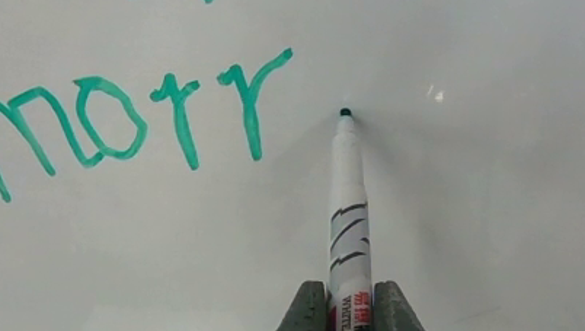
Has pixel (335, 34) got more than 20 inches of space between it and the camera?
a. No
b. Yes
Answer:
a.
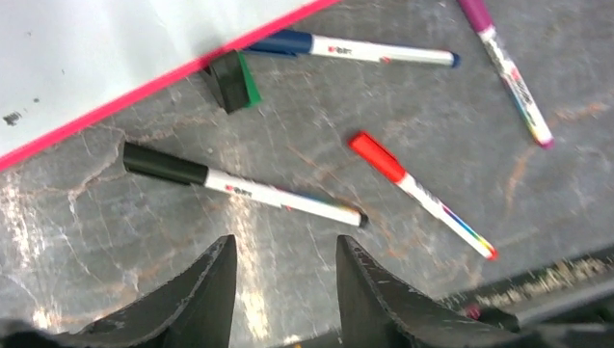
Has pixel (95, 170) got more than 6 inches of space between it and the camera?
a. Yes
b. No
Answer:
a.
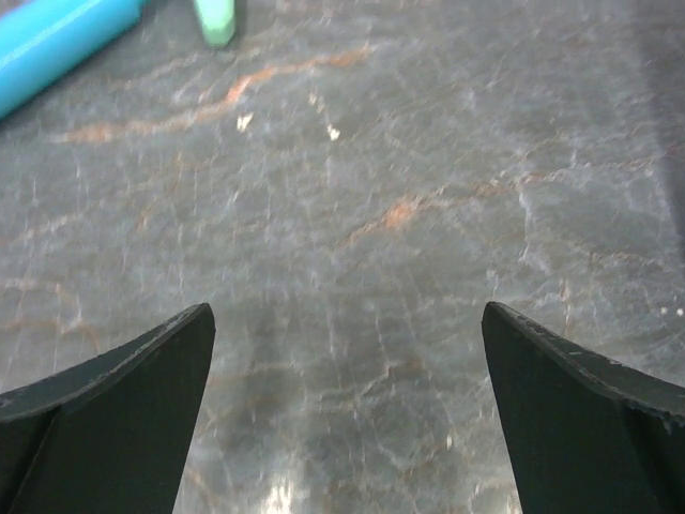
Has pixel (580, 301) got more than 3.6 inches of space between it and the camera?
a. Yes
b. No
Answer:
a.
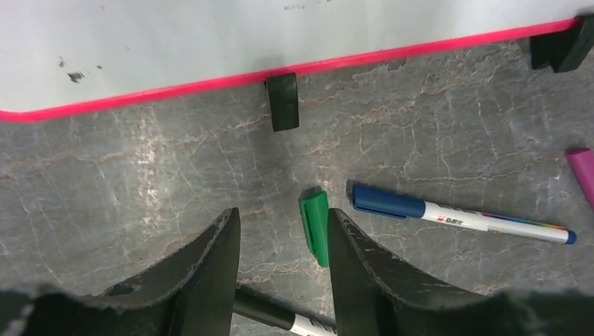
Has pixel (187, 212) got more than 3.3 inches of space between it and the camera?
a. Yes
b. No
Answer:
a.
